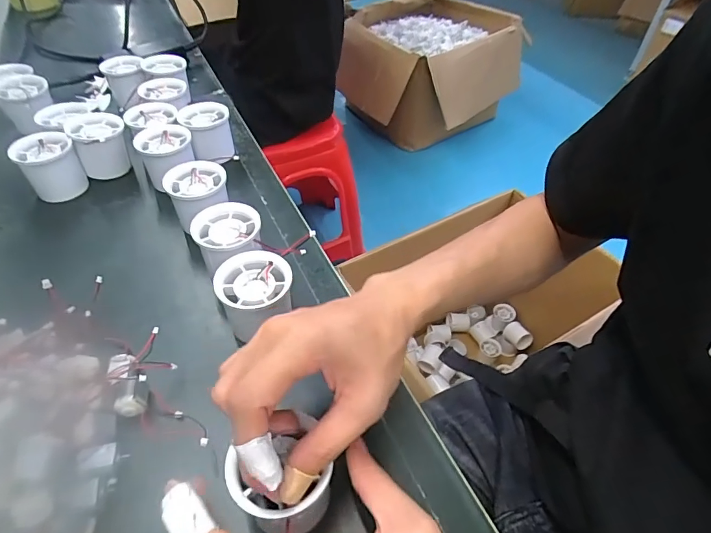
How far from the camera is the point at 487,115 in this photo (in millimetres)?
2112

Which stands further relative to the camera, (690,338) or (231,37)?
(231,37)

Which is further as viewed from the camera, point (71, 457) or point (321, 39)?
point (321, 39)

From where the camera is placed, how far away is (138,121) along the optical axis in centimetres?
48.8

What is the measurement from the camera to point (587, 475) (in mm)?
348

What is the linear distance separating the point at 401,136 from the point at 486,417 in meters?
1.548

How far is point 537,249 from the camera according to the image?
1.180 ft

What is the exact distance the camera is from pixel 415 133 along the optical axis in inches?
72.92

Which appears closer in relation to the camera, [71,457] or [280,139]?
[71,457]

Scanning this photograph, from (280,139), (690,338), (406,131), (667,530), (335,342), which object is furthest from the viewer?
(406,131)

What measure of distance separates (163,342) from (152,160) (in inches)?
7.99

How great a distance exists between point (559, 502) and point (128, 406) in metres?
0.361

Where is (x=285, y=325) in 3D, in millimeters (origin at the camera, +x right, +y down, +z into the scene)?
(-36, 30, 219)

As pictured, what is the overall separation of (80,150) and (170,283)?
0.202m

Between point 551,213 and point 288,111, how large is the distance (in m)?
0.760

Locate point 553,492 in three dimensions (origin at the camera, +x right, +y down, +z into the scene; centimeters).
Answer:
(17.8, 20.3, 38.5)

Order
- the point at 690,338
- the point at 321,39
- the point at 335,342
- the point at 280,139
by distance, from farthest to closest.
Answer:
1. the point at 280,139
2. the point at 321,39
3. the point at 690,338
4. the point at 335,342

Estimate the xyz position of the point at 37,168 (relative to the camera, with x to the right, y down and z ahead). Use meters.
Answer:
(-0.317, -0.098, 0.427)

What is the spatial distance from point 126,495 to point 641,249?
0.366 meters

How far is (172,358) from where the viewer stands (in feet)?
1.092

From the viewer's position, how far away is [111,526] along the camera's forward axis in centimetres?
25.2

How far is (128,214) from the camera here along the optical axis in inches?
17.43

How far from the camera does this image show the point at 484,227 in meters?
0.369
